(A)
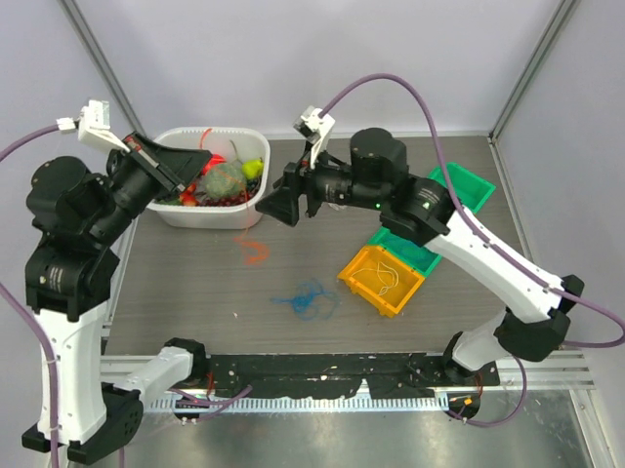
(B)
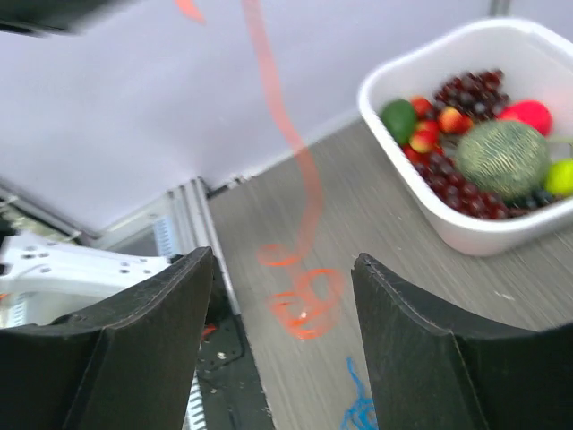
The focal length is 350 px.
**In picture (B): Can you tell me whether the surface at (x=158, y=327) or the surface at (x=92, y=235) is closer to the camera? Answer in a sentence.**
It looks like the surface at (x=158, y=327) is nearer.

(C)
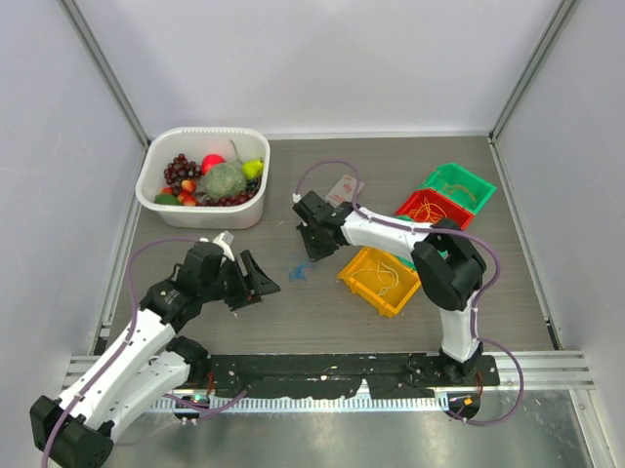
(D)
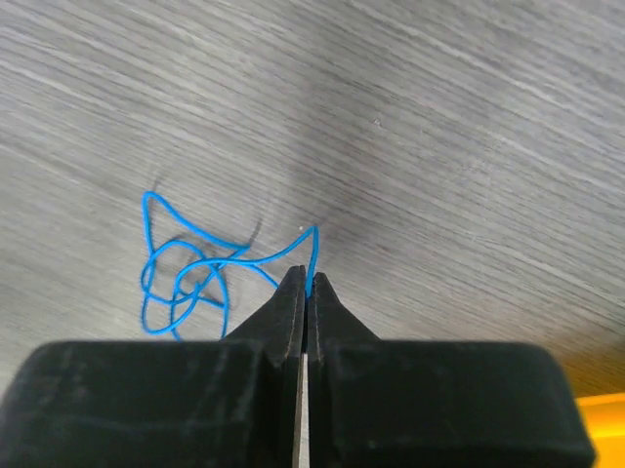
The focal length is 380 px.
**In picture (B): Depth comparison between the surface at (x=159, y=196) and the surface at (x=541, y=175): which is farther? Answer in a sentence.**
It's the surface at (x=159, y=196).

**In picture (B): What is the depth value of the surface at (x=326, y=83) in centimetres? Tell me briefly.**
Depth: 72.4 cm.

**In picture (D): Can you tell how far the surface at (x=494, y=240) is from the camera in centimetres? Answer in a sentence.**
The depth is 14.5 cm.

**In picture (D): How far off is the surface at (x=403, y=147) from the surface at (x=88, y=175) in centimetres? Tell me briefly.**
12.9 cm

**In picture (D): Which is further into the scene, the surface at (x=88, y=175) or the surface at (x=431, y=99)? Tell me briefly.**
Looks like the surface at (x=88, y=175).

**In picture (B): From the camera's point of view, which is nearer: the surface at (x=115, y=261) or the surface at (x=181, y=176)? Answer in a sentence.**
The surface at (x=115, y=261) is closest.

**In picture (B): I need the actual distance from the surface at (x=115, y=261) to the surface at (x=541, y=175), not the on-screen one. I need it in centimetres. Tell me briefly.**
Estimated: 57.4 cm.

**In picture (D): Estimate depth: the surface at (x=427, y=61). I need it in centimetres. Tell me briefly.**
12.1 cm, roughly.

